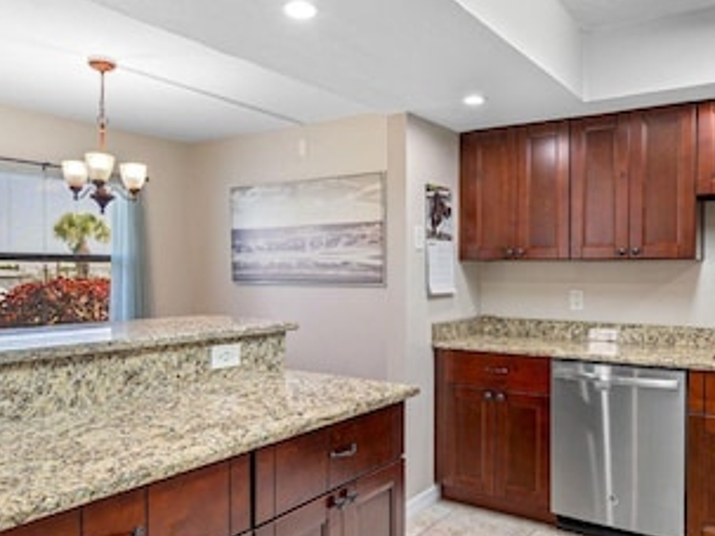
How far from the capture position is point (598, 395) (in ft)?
9.83

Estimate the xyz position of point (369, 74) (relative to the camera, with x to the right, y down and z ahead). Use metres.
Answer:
(0.06, -0.86, 2.80)

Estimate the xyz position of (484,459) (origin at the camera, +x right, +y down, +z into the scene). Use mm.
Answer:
(724, 1066, 3424)

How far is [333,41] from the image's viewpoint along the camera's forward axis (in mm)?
2392

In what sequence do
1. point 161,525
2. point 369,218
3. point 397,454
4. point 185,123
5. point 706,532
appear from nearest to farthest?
point 161,525 < point 397,454 < point 706,532 < point 369,218 < point 185,123

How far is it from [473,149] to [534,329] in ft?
3.89

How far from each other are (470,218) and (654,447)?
5.45 ft

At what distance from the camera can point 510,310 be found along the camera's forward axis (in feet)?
13.0

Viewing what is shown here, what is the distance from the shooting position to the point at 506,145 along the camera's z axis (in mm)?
3693

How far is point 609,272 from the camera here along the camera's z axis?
3602mm

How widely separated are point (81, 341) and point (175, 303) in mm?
3332

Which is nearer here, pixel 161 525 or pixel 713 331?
pixel 161 525

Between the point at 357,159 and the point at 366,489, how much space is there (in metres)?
2.43

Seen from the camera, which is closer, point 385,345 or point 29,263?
point 385,345

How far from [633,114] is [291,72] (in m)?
1.81

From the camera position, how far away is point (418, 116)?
3.57 m

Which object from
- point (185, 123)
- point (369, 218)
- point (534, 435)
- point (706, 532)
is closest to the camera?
point (706, 532)

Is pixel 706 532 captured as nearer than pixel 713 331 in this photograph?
Yes

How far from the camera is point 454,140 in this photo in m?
3.88

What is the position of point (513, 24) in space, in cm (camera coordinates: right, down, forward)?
(61, -93, 237)

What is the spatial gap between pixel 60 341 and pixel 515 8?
1.98 meters

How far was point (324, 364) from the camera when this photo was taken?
4.07 metres

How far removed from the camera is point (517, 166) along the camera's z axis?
3.65 m
